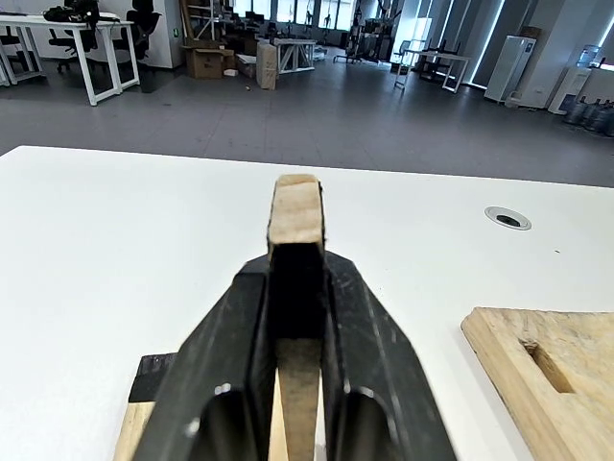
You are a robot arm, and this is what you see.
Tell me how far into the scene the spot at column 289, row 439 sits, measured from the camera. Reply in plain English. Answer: It's 9.6 cm away.
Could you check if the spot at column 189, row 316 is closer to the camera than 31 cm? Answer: Yes.
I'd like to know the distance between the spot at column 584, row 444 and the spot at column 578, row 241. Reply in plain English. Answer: That's roughly 32.4 cm.
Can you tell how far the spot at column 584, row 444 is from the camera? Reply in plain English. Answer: It's 15.6 cm away.
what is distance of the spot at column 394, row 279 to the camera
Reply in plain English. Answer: I'd estimate 28.2 cm.
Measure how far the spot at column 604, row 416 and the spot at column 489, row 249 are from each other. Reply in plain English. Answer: They're about 20.3 cm apart.
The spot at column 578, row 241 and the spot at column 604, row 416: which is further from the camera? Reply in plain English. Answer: The spot at column 578, row 241 is further away.
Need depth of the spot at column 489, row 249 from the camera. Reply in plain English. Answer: Close to 34.2 cm.
